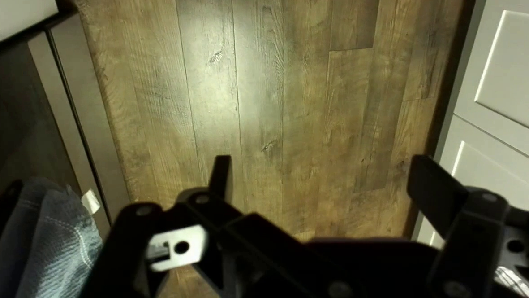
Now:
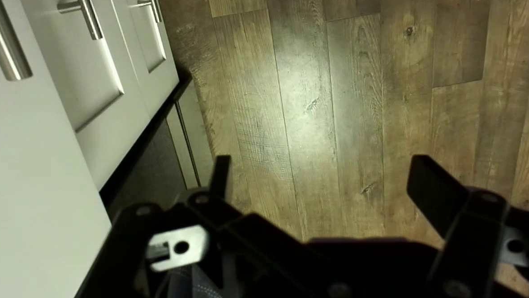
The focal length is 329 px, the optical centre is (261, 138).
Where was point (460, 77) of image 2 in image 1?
[354, 43]
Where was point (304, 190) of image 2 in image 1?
[206, 146]
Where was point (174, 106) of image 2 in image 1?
[43, 33]
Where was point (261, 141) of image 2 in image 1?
[160, 91]
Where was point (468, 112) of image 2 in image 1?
[359, 77]
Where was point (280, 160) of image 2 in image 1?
[180, 113]
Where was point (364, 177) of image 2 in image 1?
[265, 134]
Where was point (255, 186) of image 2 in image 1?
[154, 139]
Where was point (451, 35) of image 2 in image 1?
[348, 1]
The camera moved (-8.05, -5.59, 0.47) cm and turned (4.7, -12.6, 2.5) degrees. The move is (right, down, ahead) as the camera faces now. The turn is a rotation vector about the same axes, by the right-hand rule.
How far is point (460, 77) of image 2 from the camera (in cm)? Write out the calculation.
Match in image 1: (354, 43)
Lens distortion: small
With the camera's turn undone = (354, 43) rotated by (-4.7, 12.6, -2.5) degrees = (432, 59)
Shift in x = 432 - 460 = -28 px
Pixels from centre = 432 - 261 = 171 px
Depth = (focal length * move right - pixels from centre * move ahead) / shift = (329 * (-8.05) - 171 * 0.47) / (-28) = (-2648.45 - 80.37) / (-28) = -2728.82 / (-28) = 97.5 cm
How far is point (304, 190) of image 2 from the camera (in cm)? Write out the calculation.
Match in image 1: (206, 146)
Lens distortion: small
With the camera's turn undone = (206, 146) rotated by (-4.7, 12.6, -2.5) degrees = (280, 174)
Shift in x = 280 - 304 = -24 px
Pixels from centre = 280 - 261 = 19 px
Depth = (focal length * move right - pixels from centre * move ahead) / shift = (329 * (-8.05) - 19 * 0.47) / (-24) = (-2648.45 - 8.93) / (-24) = -2657.38 / (-24) = 110.7 cm
